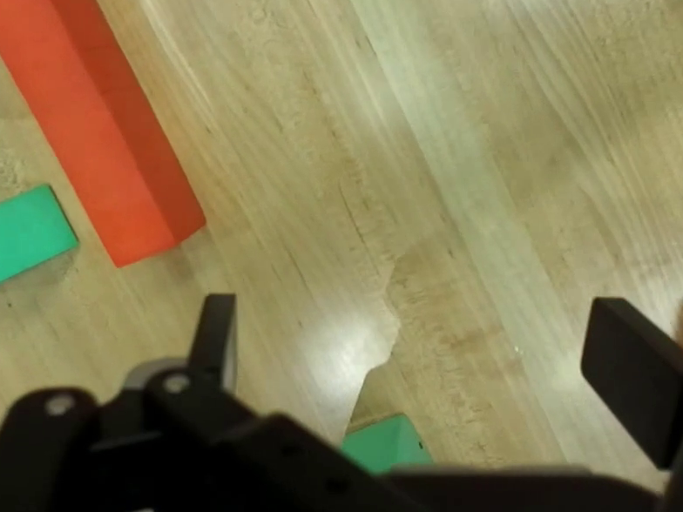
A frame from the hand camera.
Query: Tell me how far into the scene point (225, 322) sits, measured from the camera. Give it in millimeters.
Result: I'd estimate 137 mm.
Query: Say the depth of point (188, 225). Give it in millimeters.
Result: I'd estimate 301 mm.
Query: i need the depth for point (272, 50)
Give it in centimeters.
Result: Point (272, 50) sits about 28.4 cm away.
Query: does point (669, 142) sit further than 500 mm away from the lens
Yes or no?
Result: no
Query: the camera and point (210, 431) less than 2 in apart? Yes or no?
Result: no
